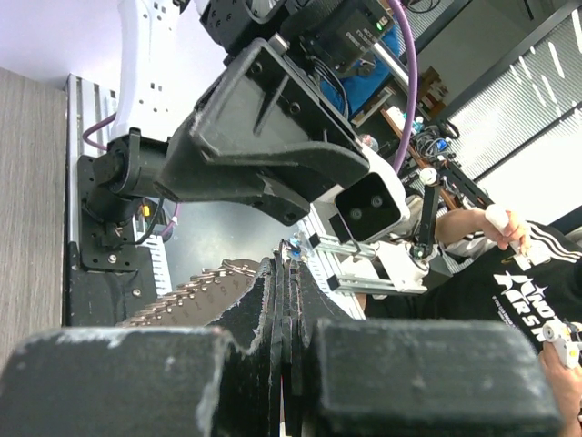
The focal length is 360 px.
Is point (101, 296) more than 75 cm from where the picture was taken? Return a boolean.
false
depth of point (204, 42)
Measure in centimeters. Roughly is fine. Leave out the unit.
67
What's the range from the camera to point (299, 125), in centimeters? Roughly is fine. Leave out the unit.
20
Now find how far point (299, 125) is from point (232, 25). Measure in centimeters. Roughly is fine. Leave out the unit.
14
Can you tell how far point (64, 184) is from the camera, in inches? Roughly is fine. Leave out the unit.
19
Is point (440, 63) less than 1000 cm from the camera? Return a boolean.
true
